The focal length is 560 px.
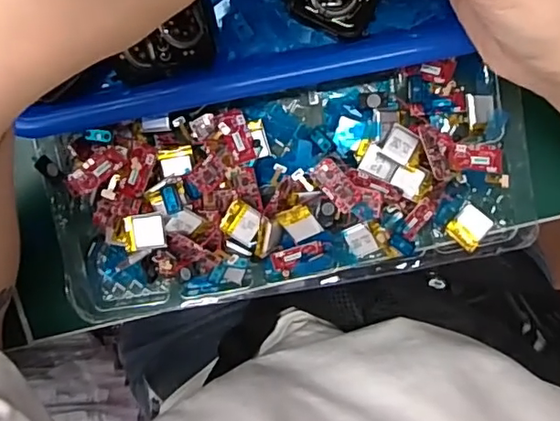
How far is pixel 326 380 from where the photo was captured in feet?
1.100

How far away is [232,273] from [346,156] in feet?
0.300

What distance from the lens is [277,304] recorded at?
1.539ft

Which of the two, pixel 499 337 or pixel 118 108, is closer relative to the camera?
pixel 118 108

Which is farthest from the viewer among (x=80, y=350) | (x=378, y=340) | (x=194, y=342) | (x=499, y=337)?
(x=80, y=350)

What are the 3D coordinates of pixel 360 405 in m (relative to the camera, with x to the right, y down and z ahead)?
(0.044, 0.107, 0.306)

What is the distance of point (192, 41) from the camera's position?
27.6 cm

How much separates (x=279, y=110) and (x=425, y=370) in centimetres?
16.7

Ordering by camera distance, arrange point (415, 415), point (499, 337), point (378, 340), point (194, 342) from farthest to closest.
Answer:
point (194, 342) → point (499, 337) → point (378, 340) → point (415, 415)

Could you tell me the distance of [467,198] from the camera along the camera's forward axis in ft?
1.014

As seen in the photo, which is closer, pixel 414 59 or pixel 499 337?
pixel 414 59

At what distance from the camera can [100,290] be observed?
32.5 centimetres

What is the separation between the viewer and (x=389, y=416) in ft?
0.957

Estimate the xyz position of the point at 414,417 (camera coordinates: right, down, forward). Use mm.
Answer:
(68, 106, 284)

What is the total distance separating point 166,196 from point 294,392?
0.134 meters

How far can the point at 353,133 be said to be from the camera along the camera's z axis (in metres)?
0.300

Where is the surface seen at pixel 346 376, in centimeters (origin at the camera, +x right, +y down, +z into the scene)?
(4.0, 9.9, 33.3)

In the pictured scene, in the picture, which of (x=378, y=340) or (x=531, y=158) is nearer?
(x=531, y=158)

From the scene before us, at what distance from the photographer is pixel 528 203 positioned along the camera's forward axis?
0.300 meters

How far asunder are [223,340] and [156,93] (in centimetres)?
27.1

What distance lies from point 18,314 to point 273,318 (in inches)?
8.04

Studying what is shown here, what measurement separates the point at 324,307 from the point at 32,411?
0.223m

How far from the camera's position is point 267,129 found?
1.009 ft
